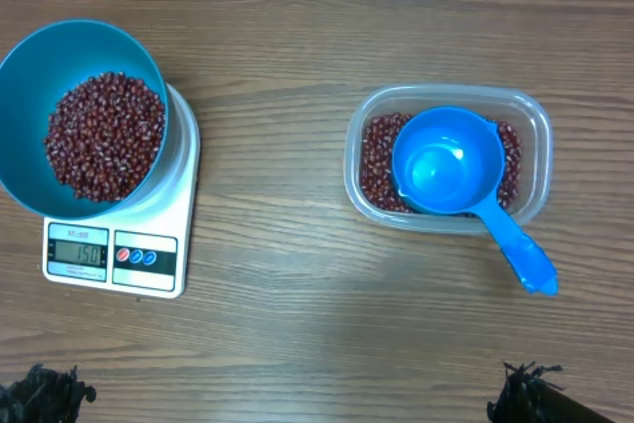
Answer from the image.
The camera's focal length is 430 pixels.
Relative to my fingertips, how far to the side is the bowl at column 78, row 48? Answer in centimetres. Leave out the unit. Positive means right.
-19.2
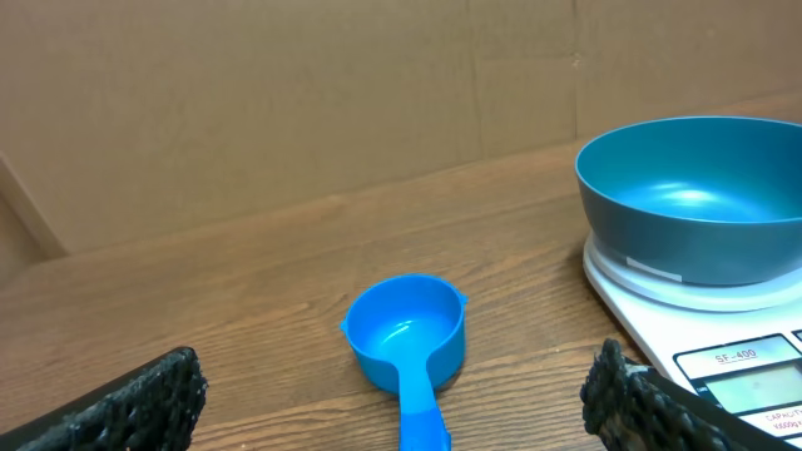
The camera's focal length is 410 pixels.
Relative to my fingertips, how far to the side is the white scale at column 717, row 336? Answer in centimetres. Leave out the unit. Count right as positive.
19.9
